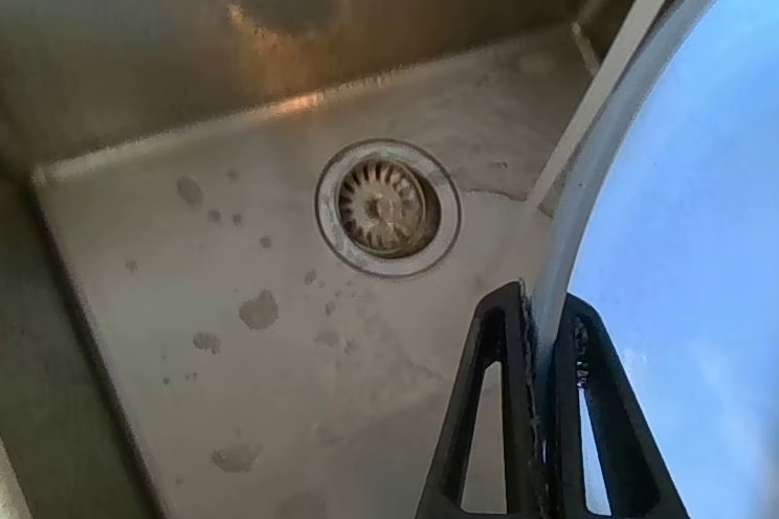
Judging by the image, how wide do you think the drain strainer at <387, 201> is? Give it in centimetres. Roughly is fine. 12 cm
